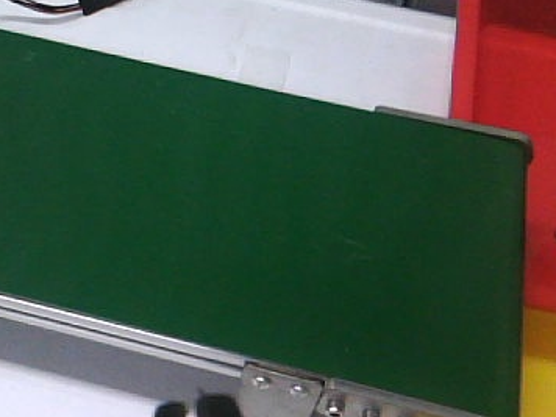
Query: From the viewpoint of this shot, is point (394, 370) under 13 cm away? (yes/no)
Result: no
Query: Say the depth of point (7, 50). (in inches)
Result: 15.4 in
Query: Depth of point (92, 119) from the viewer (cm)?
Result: 37.3 cm
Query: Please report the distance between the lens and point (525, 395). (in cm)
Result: 39.3 cm
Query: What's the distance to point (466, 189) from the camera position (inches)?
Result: 14.8 in
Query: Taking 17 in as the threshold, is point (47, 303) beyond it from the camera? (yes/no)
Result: no
